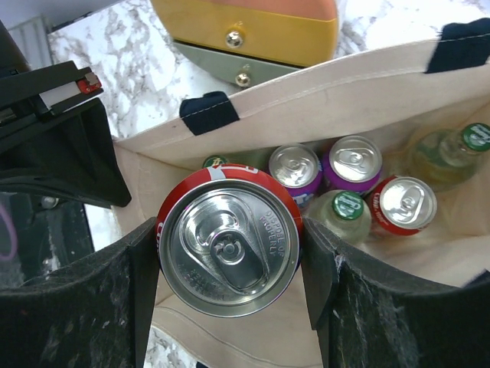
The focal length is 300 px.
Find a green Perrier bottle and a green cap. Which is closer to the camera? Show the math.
Green Perrier bottle: pixel (446, 157), depth ≈ 29.5 cm
Green cap: pixel (347, 203), depth ≈ 26.2 cm
Depths: 26.2 < 29.5
Closer to the camera: green cap
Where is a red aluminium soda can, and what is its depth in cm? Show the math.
Location: (230, 224)
Endpoints: (218, 316), (236, 164)
Size in the image = sqrt((236 - 218)^2 + (316 - 164)^2) = 153 px
Actual size ≈ 6.2 cm
Depth = focal length * actual size / size in the image = 300 * 6.2 / 153 = 12.2 cm
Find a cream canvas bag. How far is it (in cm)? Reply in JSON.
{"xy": [378, 95], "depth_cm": 25.3}
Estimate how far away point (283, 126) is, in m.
0.273
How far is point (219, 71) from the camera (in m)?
0.453
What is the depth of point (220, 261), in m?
0.117
